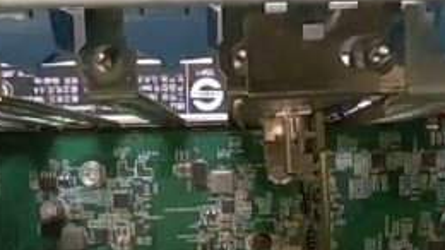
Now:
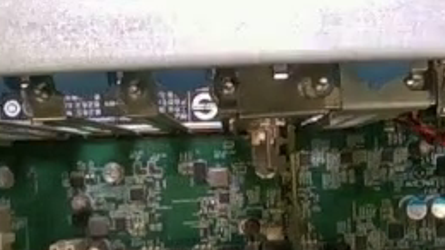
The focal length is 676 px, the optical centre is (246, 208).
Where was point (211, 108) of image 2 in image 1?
[215, 96]
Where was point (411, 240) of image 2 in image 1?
out of view
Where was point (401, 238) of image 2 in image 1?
out of view
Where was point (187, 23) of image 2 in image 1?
out of view
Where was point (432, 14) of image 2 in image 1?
out of view
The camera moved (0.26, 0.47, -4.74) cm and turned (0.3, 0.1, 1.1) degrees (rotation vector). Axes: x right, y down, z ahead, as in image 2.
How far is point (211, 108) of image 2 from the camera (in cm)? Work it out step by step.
In image 1: (215, 96)
Lens distortion: small
With the camera's turn undone = (215, 96) rotated by (-0.3, -0.1, -1.1) degrees = (212, 100)
Shift in y = 100 - 108 = -8 px, too small to triangulate
Depth by eye ≈ 15.6 cm
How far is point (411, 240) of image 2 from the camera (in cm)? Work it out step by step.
In image 1: out of view, so can't triangulate
Depth by eye ≈ 26.1 cm
